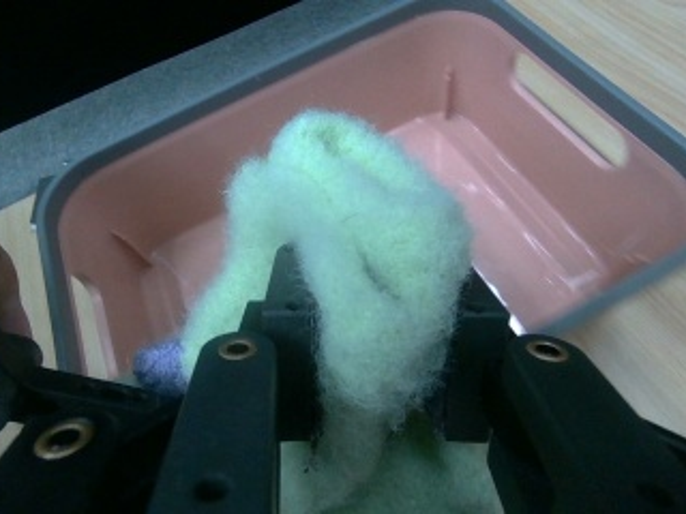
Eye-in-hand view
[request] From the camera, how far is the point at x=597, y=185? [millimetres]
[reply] 241 mm
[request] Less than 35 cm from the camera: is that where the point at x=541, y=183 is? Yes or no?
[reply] yes
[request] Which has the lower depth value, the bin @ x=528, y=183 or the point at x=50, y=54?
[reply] the bin @ x=528, y=183
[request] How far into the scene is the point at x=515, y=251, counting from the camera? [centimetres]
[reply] 27.2 cm
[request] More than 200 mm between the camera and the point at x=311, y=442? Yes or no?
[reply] no
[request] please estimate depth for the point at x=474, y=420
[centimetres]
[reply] 8.3 cm
